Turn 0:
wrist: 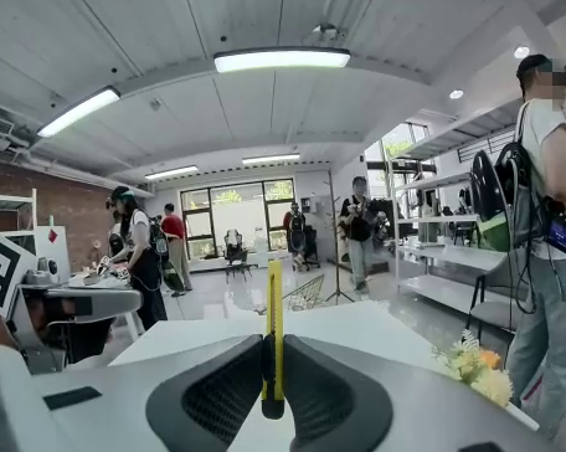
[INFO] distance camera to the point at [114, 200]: 5 ft
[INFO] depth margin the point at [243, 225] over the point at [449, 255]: 11 ft
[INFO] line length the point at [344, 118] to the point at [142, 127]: 11 ft
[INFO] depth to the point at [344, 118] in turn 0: 10 ft
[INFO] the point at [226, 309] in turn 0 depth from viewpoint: 8 ft
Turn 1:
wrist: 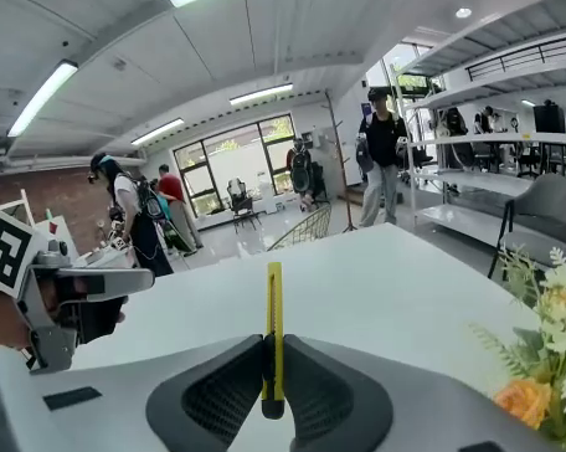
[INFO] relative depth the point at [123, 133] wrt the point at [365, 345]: 9 ft
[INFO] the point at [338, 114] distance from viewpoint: 15 ft
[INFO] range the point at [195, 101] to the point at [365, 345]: 13 ft
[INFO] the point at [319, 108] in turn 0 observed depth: 9 ft
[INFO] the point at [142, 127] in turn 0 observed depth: 8 ft
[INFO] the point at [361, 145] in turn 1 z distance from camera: 5 ft
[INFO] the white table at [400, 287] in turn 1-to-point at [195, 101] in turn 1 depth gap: 9 ft
